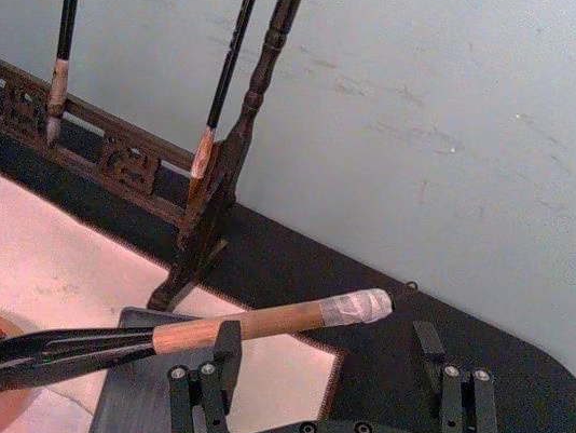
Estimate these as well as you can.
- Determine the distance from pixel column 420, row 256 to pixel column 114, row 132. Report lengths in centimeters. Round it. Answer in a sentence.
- In the real scene, pixel column 420, row 256 and pixel column 114, row 132 are separated by 32 cm, point to point.
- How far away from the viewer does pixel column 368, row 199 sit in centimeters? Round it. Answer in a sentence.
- The scene depth at pixel column 368, row 199 is 45 cm.
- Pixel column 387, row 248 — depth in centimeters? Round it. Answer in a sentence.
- Relative to the camera, pixel column 387, row 248 sits at a depth of 47 cm.
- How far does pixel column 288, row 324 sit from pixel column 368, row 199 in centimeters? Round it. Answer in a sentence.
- As the crow flies, pixel column 368, row 199 to pixel column 288, row 324 is 27 cm.
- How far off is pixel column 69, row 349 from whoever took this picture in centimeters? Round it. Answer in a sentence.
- By my estimate, pixel column 69, row 349 is 20 cm from the camera.
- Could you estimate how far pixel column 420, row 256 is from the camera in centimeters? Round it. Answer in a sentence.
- In this image, the depth of pixel column 420, row 256 is roughly 46 cm.
